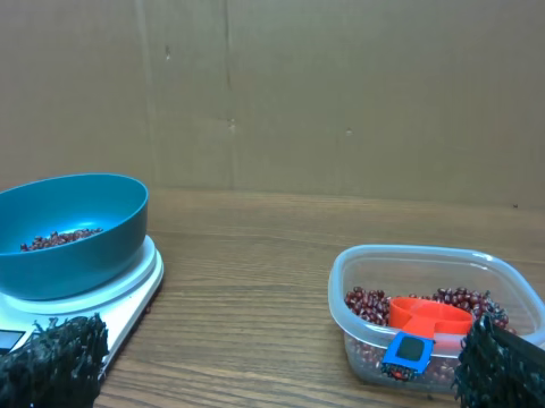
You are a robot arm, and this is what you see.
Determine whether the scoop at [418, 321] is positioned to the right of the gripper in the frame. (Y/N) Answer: Y
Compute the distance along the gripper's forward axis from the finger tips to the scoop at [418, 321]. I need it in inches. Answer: 4.9 in
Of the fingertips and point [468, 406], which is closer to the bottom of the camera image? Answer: point [468, 406]
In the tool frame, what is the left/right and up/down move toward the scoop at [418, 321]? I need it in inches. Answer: right 3.5 in / down 4.3 in
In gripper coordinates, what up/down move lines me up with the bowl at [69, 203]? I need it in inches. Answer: down 4.2 in
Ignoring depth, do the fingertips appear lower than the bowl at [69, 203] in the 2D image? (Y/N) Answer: Y
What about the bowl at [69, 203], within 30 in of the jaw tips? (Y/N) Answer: Y
